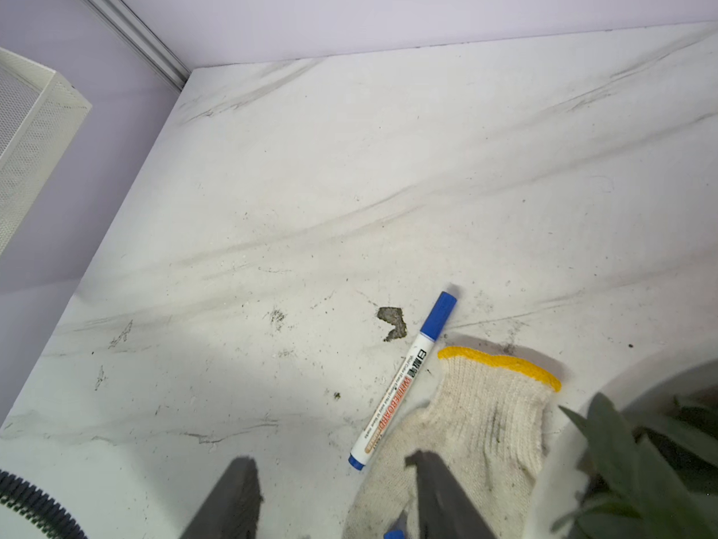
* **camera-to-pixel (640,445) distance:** 4.3 in
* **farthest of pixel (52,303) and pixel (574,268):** pixel (52,303)
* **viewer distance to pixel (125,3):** 22.0 in
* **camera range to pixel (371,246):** 14.0 in
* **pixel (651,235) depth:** 10.4 in
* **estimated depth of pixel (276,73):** 20.7 in
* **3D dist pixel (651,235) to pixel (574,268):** 1.9 in
